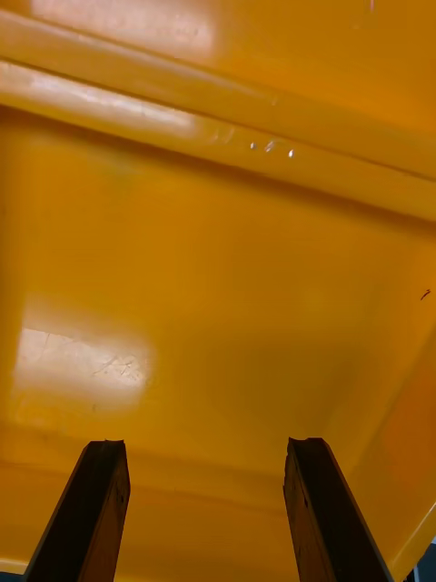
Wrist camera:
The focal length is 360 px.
| far object the yellow bin at [219, 274] vs the surface at [63, 420] | The surface at [63, 420]. |
| the surface at [243, 56] vs the surface at [99, 366] nearer camera | The surface at [243, 56]. |
| more remote of the surface at [78, 415] and the surface at [345, 115] | The surface at [78, 415]. |
